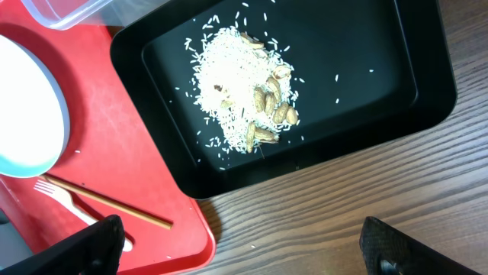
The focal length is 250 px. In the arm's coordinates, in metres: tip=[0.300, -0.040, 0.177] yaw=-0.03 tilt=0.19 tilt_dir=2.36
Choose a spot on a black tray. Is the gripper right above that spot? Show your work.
Black tray: at (349, 37)
Spot straight below the gripper: (265, 119)
Offset right in the image ≈ 0.077 m
Offset up in the image ≈ 0.082 m
Image right, in the arm's axes = (cos(yaw), sin(yaw)) = (cos(-0.03), sin(-0.03)) = (1.000, -0.030)
Image up, in the arm's axes = (-sin(yaw), cos(yaw)) = (0.030, 1.000)
Move = offset right * image right + offset up * image up = 0.077 * (1.000, -0.030) + 0.082 * (0.030, 1.000) = (0.079, 0.080) m
Target = tip + move = (0.300, -0.040) + (0.079, 0.080) = (0.379, 0.040) m
Length of the move = sqrt(0.079^2 + 0.080^2) = 0.112 m
Lined up (within 0.02 m)? 0.112 >= 0.02, so no
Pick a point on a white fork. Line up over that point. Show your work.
White fork: at (49, 189)
Spot straight below the gripper: (265, 119)
Offset right in the image ≈ -0.304 m
Offset up in the image ≈ -0.117 m
Image right, in the arm's axes = (cos(yaw), sin(yaw)) = (cos(-0.03), sin(-0.03)) = (1.000, -0.030)
Image up, in the arm's axes = (-sin(yaw), cos(yaw)) = (0.030, 1.000)
Move = offset right * image right + offset up * image up = -0.304 * (1.000, -0.030) + (-0.117) * (0.030, 1.000) = (-0.308, -0.108) m
Target = tip + move = (0.300, -0.040) + (-0.308, -0.108) = (-0.008, -0.148) m
Length of the move = sqrt((-0.308)^2 + (-0.108)^2) = 0.326 m
Lined up already (within 0.02 m)? 0.326 >= 0.02, so no
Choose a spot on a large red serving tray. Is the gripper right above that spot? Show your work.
Large red serving tray: at (117, 166)
Spot straight below the gripper: (265, 119)
Offset right in the image ≈ -0.192 m
Offset up in the image ≈ -0.074 m
Image right, in the arm's axes = (cos(yaw), sin(yaw)) = (cos(-0.03), sin(-0.03)) = (1.000, -0.030)
Image up, in the arm's axes = (-sin(yaw), cos(yaw)) = (0.030, 1.000)
Move = offset right * image right + offset up * image up = -0.192 * (1.000, -0.030) + (-0.074) * (0.030, 1.000) = (-0.194, -0.068) m
Target = tip + move = (0.300, -0.040) + (-0.194, -0.068) = (0.106, -0.108) m
Length of the move = sqrt((-0.194)^2 + (-0.068)^2) = 0.206 m
Lined up (within 0.02 m)? 0.206 >= 0.02, so no
